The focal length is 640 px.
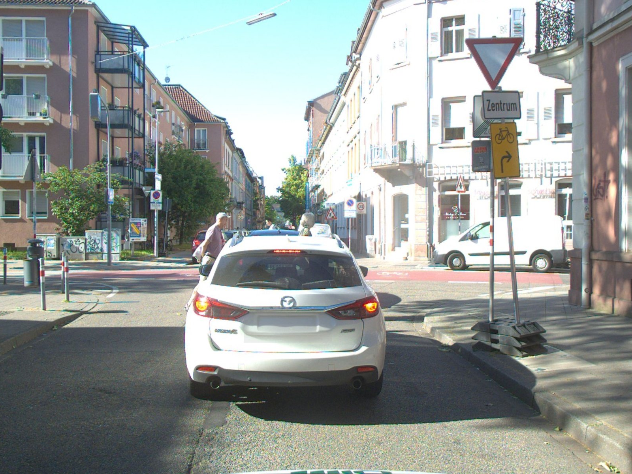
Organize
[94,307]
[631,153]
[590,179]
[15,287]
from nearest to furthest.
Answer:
1. [631,153]
2. [590,179]
3. [94,307]
4. [15,287]

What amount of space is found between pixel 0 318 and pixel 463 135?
28330 mm

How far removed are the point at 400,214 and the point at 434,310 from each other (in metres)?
19.1

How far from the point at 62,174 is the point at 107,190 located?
2.68 m

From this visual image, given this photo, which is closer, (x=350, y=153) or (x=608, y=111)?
(x=608, y=111)

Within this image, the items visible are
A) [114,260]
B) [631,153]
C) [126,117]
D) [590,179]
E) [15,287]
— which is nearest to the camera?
[631,153]

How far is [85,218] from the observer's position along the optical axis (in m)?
30.9

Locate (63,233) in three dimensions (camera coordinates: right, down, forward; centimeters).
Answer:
(-1207, -17, 3035)

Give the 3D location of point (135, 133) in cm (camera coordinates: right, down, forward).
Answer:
(-998, -545, 3511)

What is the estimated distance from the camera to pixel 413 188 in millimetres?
29503

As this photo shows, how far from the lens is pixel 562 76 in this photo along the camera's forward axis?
11.4 m

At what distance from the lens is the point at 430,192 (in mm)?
29183

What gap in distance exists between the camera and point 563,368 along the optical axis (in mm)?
6577

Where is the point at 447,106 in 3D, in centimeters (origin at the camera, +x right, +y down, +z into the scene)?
(597, -564, 2903)

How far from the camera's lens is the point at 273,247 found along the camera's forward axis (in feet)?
18.2

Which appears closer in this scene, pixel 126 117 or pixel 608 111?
pixel 608 111

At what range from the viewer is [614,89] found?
392 inches

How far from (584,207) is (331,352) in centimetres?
733

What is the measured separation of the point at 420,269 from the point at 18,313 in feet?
52.0

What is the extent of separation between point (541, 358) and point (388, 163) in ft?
78.7

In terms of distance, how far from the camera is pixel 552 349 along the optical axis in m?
7.43

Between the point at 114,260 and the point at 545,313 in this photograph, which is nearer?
the point at 545,313

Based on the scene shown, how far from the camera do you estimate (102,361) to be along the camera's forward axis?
7516 mm
